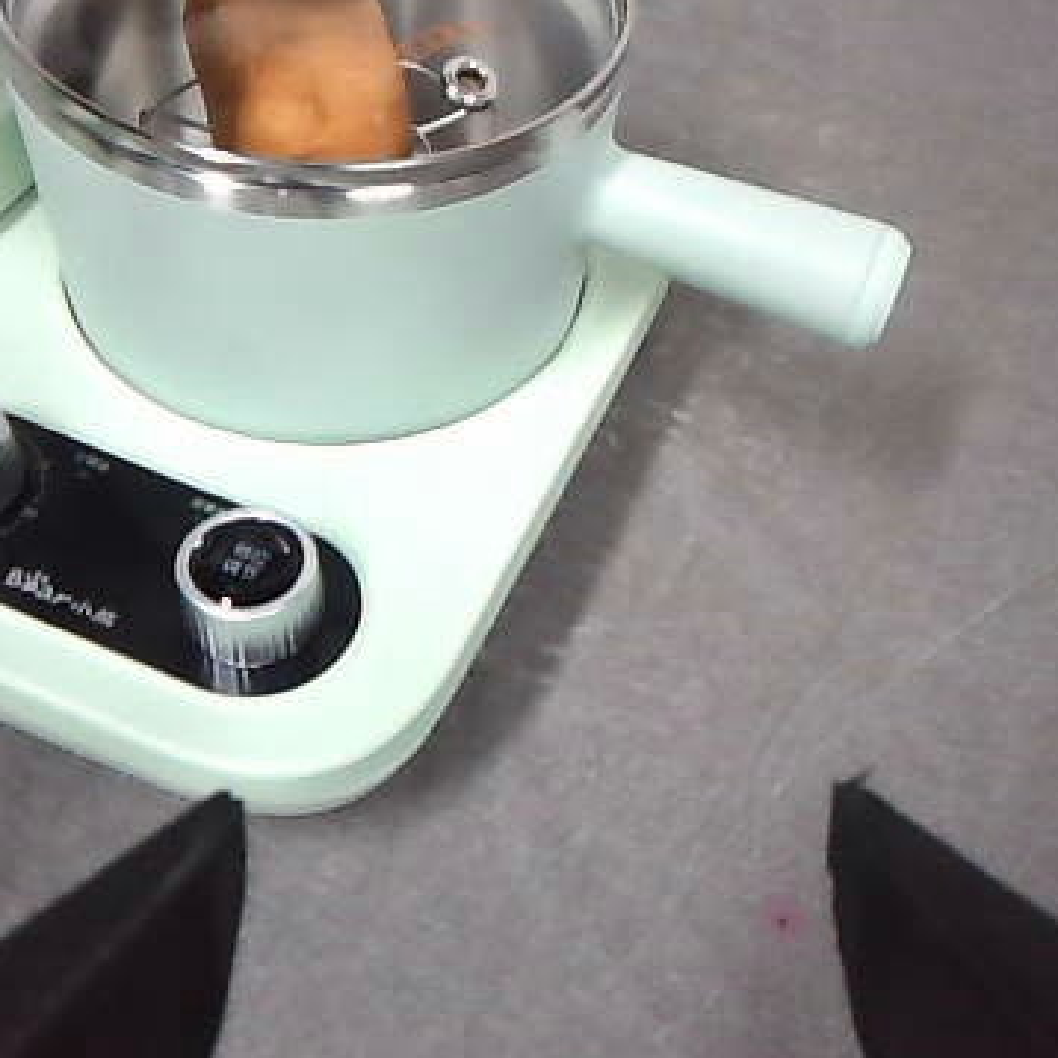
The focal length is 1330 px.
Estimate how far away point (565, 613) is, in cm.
40.7
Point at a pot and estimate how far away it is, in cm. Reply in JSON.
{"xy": [317, 302], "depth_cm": 32.5}
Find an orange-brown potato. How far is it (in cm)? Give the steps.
Position in the image: (291, 51)
Edge pixels: (193, 57), (397, 57)
Apparent size = 397 − 193 = 204 px
Real size ≈ 5.5 cm
Depth = focal length × real size / apparent size = 1330 × 5.5 / 204 = 35.9 cm
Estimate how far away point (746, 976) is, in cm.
34.2
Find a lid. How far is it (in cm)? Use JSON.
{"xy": [506, 1], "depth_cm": 37.9}
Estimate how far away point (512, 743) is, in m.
0.378
